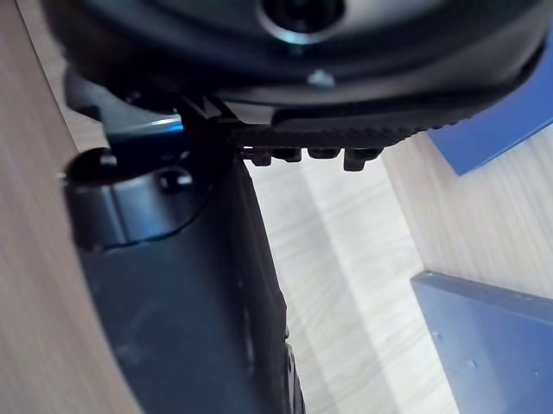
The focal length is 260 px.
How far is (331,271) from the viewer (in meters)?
0.373

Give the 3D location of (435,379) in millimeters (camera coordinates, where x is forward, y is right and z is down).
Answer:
(412, 242, 268)

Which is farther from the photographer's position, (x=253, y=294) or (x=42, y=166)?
(x=42, y=166)

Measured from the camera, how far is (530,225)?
25.8 centimetres

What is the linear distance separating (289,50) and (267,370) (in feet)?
0.219

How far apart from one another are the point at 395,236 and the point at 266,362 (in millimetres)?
369

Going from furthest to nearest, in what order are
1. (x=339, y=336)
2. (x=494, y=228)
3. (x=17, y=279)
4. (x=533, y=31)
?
1. (x=339, y=336)
2. (x=494, y=228)
3. (x=17, y=279)
4. (x=533, y=31)

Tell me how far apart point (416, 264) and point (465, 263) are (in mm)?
66

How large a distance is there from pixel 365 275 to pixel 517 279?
169 millimetres

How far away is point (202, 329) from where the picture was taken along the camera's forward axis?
0.167 feet

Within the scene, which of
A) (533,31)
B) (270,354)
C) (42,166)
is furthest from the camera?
(42,166)

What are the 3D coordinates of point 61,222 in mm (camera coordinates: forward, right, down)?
(183, -154, 9)

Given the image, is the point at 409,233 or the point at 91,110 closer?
the point at 91,110

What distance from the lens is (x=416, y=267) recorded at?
399 millimetres

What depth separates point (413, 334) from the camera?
15.80 inches

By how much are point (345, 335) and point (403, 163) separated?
262 mm

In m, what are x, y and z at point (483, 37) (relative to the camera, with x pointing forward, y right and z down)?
(0.041, 0.032, -0.028)

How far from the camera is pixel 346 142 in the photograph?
0.252 feet

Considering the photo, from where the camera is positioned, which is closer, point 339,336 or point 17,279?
point 17,279

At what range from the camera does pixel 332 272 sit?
0.374m

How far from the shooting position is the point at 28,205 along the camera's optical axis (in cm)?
16.0

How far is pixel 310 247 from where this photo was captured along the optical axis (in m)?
0.368

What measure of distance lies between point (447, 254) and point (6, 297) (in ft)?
1.442
